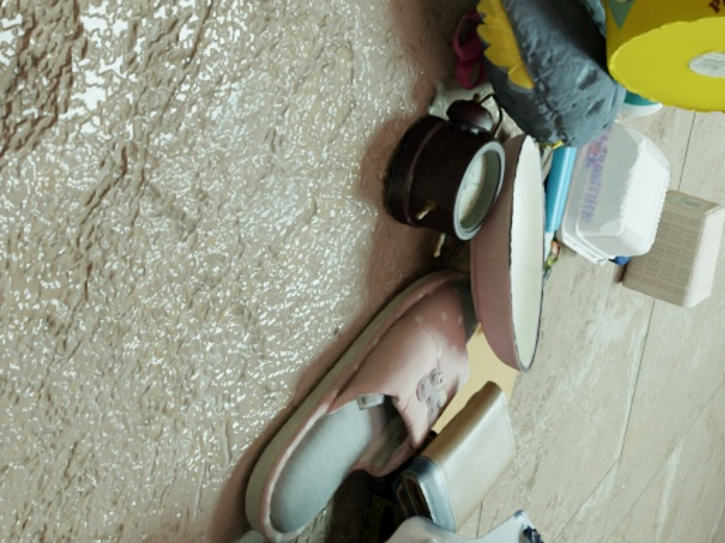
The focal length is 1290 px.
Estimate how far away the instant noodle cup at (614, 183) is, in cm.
126.4
